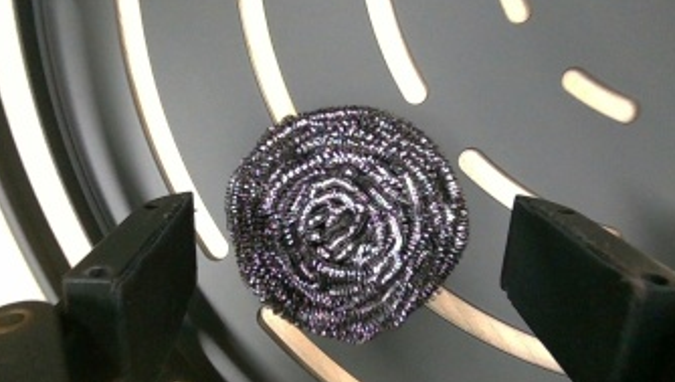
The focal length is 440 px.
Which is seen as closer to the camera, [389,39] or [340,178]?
[340,178]

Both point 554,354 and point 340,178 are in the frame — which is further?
point 340,178

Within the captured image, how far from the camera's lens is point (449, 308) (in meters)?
0.14

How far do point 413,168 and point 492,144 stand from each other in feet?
0.15

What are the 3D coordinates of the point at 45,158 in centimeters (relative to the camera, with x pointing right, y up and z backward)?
(-9.9, 1.1, -14.1)

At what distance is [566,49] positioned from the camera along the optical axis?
0.468 feet

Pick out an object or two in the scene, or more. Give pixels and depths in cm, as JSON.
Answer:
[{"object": "round steel-wool scourer", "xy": [344, 219], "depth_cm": 10.9}, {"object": "tray floor", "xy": [589, 27], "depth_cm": 14.3}]

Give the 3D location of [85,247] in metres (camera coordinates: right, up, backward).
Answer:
(-0.084, -0.019, -0.142)

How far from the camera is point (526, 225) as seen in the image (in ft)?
0.31

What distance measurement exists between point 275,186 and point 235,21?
0.207ft

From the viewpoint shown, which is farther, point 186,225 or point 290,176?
point 290,176

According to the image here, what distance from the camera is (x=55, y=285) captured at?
0.09m

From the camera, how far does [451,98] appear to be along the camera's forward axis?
0.468ft

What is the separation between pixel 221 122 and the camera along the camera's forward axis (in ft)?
0.46

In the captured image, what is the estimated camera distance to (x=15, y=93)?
0.458 ft

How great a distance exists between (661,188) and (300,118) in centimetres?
11.7

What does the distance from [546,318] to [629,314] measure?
0.02 meters

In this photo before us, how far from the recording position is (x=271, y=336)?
0.14 meters
